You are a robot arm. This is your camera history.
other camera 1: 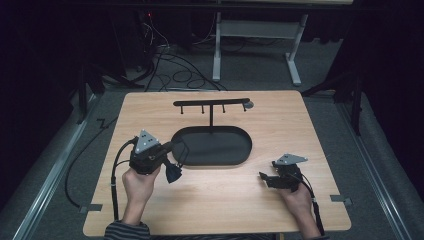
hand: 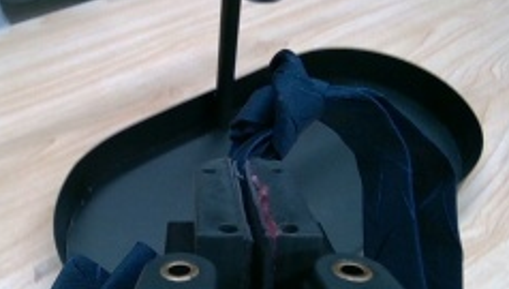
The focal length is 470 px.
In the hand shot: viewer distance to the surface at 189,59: 41.5 centimeters
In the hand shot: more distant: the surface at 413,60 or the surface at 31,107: the surface at 413,60
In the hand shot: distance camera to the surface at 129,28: 44.1 centimeters
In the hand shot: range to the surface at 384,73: 39.3 centimeters
